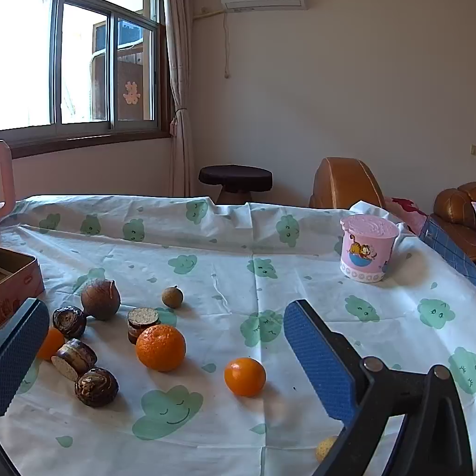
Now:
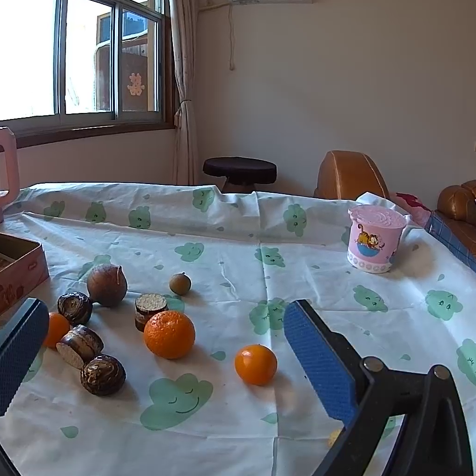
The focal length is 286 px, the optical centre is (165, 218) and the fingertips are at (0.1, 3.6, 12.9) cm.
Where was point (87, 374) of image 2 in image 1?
[81, 386]
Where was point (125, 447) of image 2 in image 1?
[119, 456]
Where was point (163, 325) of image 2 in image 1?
[154, 339]
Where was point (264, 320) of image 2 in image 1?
[255, 332]
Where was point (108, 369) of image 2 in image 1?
[101, 381]
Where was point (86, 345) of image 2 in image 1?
[80, 358]
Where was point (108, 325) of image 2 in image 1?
[101, 338]
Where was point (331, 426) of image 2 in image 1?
[320, 435]
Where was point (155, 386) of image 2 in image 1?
[147, 398]
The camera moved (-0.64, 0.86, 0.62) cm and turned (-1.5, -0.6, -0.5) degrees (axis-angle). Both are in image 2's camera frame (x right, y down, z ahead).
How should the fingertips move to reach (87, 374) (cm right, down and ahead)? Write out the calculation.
In image 1: (81, 386)
Lens distortion: too large to triangulate
Estimated depth: about 19.7 cm
Right of the camera: about -6.2 cm
Down from the camera: about 12.4 cm
Offset = (right, down, depth) - fingertips = (-6.2, 12.4, 19.7) - (0.1, 3.6, 12.9) = (-6.3, 8.8, 6.8) cm
Would closing now pinch that exact spot? no
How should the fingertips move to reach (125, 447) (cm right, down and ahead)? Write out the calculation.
In image 1: (119, 456)
Lens distortion: too large to triangulate
Estimated depth: about 15.2 cm
Right of the camera: about -2.8 cm
Down from the camera: about 16.1 cm
Offset = (right, down, depth) - fingertips = (-2.8, 16.1, 15.2) - (0.1, 3.6, 12.9) = (-2.9, 12.5, 2.3) cm
Would closing now pinch that exact spot? no
